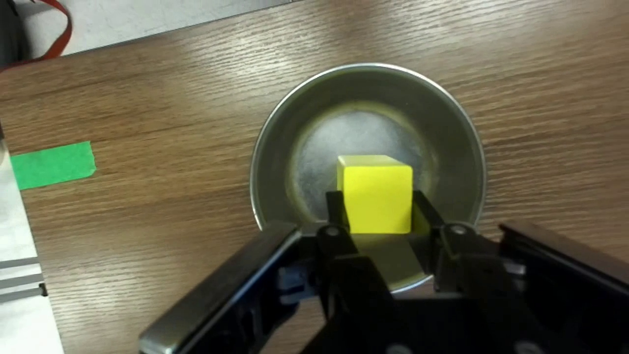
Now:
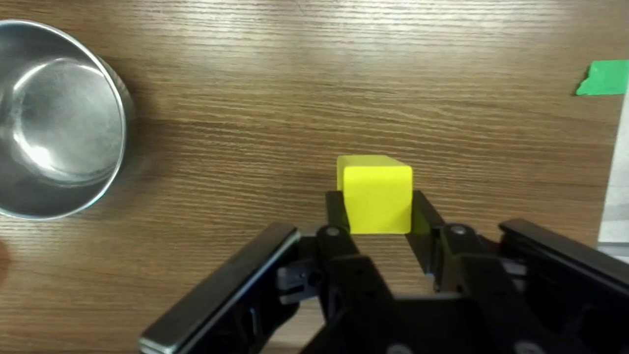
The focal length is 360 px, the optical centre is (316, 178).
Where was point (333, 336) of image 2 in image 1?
on the gripper
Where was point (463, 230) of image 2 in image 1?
on the gripper
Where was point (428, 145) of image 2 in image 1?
out of view
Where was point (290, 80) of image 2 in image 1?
[604, 75]
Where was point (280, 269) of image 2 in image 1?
on the gripper
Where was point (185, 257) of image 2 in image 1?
hidden
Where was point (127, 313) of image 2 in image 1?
out of view
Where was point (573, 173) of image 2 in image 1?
out of view
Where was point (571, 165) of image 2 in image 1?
out of view
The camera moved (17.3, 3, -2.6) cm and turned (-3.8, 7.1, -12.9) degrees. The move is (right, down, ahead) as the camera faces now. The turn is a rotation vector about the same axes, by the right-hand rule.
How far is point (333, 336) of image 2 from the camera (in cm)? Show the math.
In image 1: it moves with the camera, so can't triangulate
Estimated depth ≈ 8.4 cm
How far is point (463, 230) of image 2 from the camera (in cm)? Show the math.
In image 1: it moves with the camera, so can't triangulate
Estimated depth ≈ 12.8 cm
